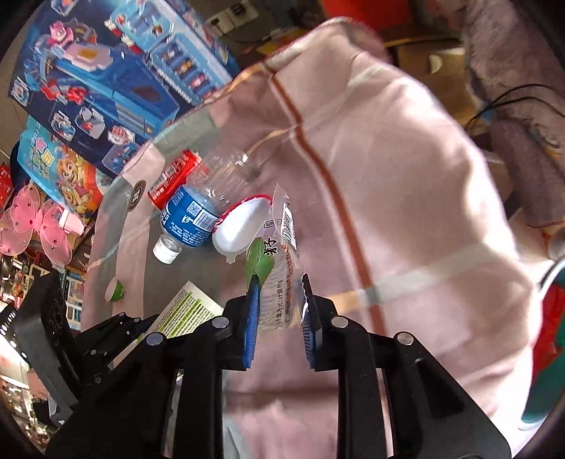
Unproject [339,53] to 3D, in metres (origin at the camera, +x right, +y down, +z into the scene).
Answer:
(0.078, -0.228, 0.210)

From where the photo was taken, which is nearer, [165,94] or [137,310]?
[137,310]

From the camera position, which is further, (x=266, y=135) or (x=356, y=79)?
(x=266, y=135)

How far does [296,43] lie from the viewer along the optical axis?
0.823 feet

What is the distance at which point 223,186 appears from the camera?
214 millimetres

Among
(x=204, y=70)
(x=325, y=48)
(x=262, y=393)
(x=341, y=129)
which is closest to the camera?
(x=262, y=393)

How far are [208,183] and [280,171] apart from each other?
0.267 ft

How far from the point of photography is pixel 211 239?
251mm

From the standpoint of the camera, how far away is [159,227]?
1.045 ft

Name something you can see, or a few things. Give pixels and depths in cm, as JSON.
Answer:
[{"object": "green circle", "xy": [258, 261], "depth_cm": 12.3}]

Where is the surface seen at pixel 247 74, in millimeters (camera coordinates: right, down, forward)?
(-58, -275, 317)

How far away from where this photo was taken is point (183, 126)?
377 mm

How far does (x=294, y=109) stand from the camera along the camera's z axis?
0.837 feet

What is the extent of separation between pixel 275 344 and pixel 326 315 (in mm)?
108

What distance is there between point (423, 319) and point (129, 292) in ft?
1.342

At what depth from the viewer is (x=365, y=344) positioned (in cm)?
6.2

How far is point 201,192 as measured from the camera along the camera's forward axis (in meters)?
0.211

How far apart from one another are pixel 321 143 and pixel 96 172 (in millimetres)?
702
